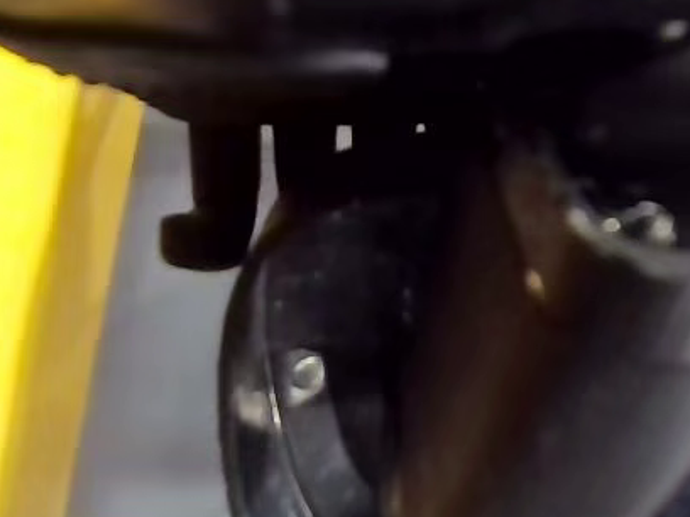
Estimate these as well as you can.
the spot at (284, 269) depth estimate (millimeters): 89
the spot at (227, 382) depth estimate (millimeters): 94
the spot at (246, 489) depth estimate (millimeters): 94
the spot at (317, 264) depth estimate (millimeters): 88
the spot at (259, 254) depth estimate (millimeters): 89
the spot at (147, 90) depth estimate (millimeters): 64
